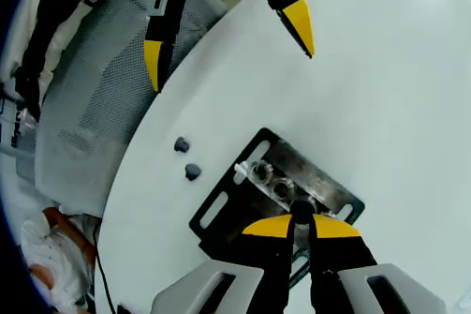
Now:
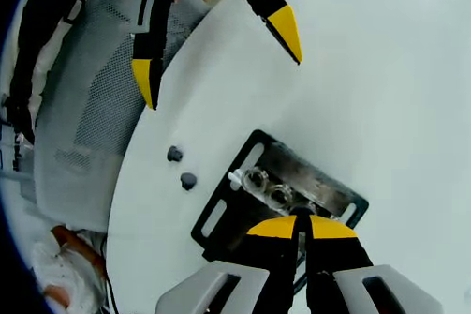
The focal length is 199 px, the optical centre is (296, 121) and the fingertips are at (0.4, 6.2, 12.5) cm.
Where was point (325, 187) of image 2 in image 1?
[325, 185]
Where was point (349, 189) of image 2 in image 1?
[347, 190]
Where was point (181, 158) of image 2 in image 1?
[188, 149]
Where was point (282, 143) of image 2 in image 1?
[286, 142]
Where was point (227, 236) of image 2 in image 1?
[225, 227]
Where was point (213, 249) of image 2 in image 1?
[210, 240]
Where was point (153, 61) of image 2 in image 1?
[164, 44]
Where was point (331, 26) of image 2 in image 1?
[341, 32]
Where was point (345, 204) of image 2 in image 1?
[343, 203]
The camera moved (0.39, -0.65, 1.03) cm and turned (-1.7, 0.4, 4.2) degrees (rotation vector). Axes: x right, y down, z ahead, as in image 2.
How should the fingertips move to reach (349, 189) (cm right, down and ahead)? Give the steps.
Same point in image 1: (347, 190)
Lens distortion: small
Corrected for the turn = (347, 190) rotated by (1.7, -0.4, -4.2) degrees = (350, 180)
Parallax in y = 180 - 189 = -9 px, too small to triangulate
Depth: about 18.3 cm
Right of the camera: about 5.2 cm
Down from the camera: about 6.7 cm
Offset = (right, down, depth) - fingertips = (5.2, 6.7, 18.3) - (0.4, 6.2, 12.5) = (4.8, 0.5, 5.8) cm
Between the fingers? no
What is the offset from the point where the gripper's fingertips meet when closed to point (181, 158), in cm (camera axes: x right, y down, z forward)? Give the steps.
Same point in image 1: (188, 149)
Lens distortion: too large to triangulate
Depth: about 20.2 cm
Right of the camera: about -13.4 cm
Down from the camera: about 4.2 cm
Offset = (right, down, depth) - fingertips = (-13.4, 4.2, 20.2) - (0.4, 6.2, 12.5) = (-13.8, -2.0, 7.7) cm
Between the fingers? no
